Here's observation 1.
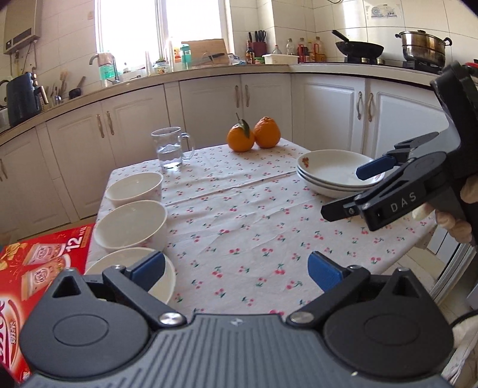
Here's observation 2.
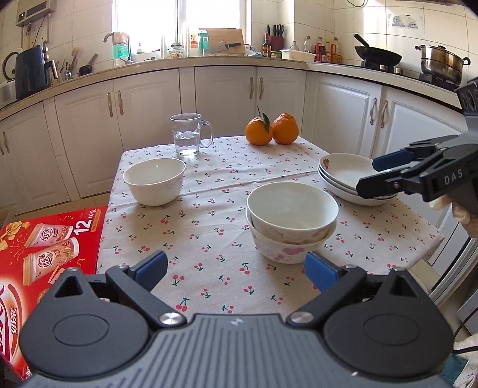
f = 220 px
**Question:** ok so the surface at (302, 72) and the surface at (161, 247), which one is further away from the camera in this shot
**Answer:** Farther: the surface at (302, 72)

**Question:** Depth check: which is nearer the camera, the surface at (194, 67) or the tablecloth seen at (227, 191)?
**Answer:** The tablecloth seen at (227, 191) is in front.

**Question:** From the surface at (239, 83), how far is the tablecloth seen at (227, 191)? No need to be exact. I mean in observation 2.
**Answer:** They're about 1045 mm apart.

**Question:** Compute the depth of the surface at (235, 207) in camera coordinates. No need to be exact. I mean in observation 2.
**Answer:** Estimated at 368 mm.

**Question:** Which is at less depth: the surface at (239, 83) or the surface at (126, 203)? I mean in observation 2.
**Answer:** Going with the surface at (126, 203).

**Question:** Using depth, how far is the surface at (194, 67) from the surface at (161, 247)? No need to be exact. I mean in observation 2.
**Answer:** About 1122 mm apart.

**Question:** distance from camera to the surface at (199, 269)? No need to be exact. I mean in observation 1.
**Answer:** Close to 266 mm.

